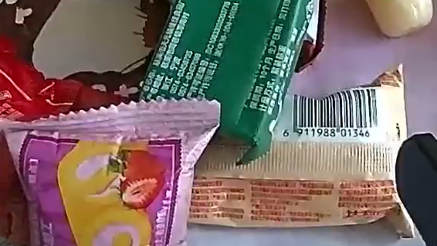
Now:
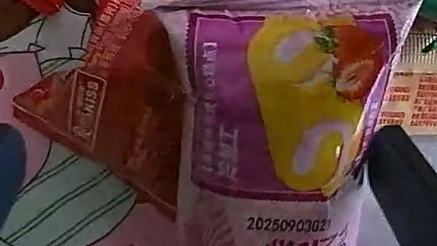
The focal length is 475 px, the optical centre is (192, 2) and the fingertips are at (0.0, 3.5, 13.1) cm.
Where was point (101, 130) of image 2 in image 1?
out of view
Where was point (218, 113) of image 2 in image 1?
[38, 211]
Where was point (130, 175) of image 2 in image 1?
out of view
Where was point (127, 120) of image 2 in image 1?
[4, 207]
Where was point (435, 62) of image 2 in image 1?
[261, 169]
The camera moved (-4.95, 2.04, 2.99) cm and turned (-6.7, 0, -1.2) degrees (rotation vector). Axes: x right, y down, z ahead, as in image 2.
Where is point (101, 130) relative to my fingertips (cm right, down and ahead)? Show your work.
Match in image 1: out of view, so can't triangulate
Depth by eye ~ 12.5 cm
Right of the camera ~ -2.5 cm
Down from the camera ~ 3.5 cm
Offset = (right, down, depth) - fingertips = (-2.5, 3.5, 12.5) - (0.0, 3.5, 13.1) = (-2.5, 0.0, -0.6) cm
Would closing now pinch that exact spot? maybe
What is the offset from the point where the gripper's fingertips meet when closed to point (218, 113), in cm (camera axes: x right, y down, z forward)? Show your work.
Match in image 1: (38, 211)
Lens distortion: too large to triangulate
Depth by eye ~ 9.6 cm
Right of the camera = (x - centre x) * depth / focal length = (218 - 192) * 9.6 / 475 = 0.5 cm
Down from the camera = (y - centre y) * depth / focal length = (113 - 2) * 9.6 / 475 = 2.2 cm
Offset = (right, down, depth) - fingertips = (0.5, 2.2, 9.6) - (0.0, 3.5, 13.1) = (0.5, -1.3, -3.5) cm
Would closing now pinch that exact spot? no
